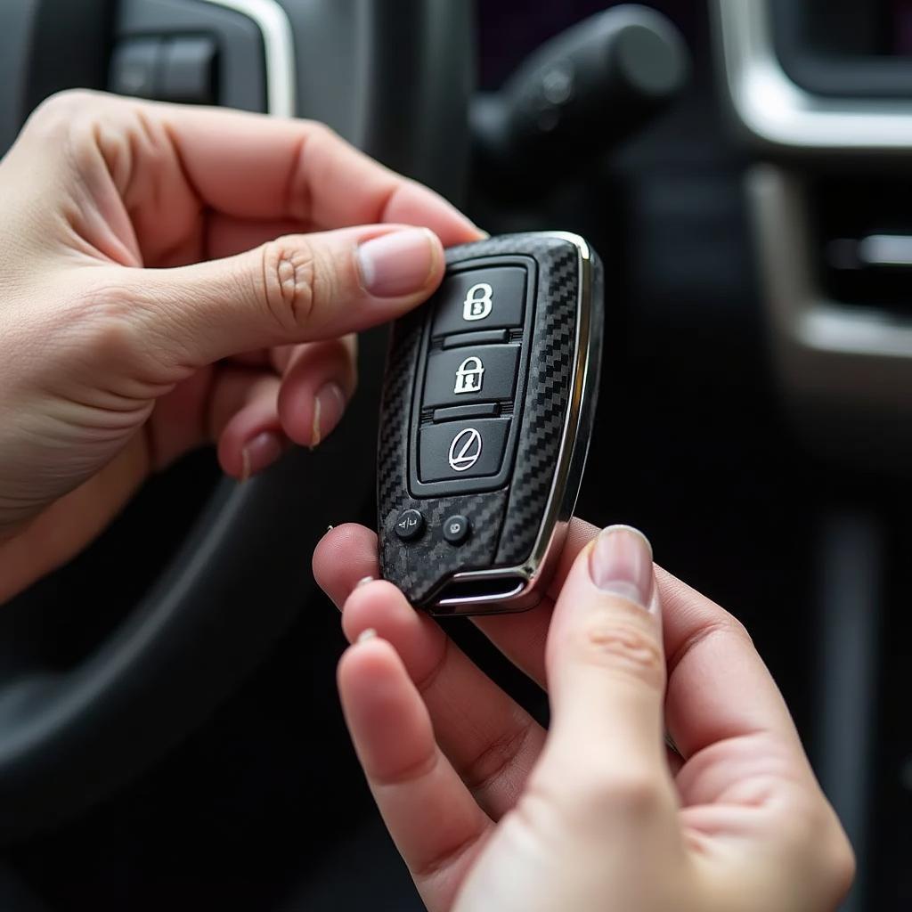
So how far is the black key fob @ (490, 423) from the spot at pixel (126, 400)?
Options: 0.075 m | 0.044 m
0.075 m
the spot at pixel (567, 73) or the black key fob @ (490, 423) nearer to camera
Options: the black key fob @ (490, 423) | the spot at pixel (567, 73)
the black key fob @ (490, 423)
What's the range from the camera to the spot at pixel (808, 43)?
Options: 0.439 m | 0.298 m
0.439 m
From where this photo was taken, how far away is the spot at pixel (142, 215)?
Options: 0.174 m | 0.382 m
0.382 m
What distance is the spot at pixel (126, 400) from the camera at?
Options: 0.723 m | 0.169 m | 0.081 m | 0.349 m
0.349 m
